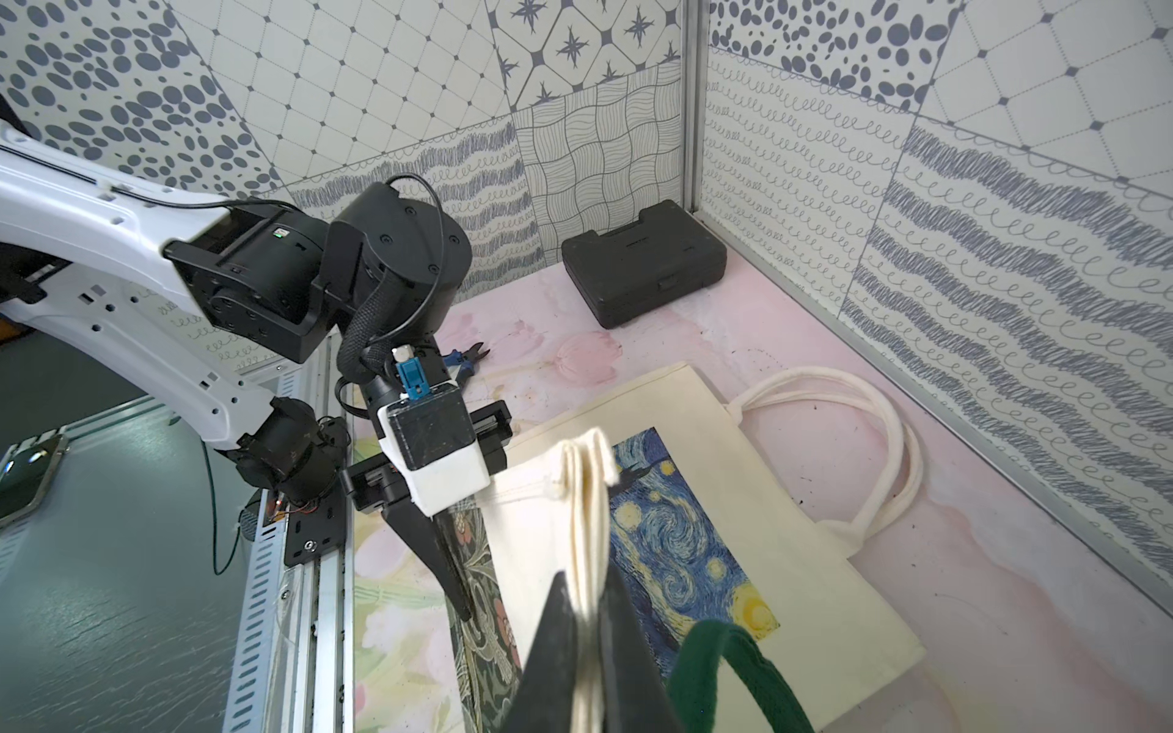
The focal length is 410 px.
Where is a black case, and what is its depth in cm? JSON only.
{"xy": [633, 268], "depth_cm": 65.7}
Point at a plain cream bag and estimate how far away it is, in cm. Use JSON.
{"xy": [840, 645], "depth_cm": 36.5}
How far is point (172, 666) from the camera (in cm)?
45.0
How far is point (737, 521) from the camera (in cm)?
45.0
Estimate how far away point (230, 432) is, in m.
0.43
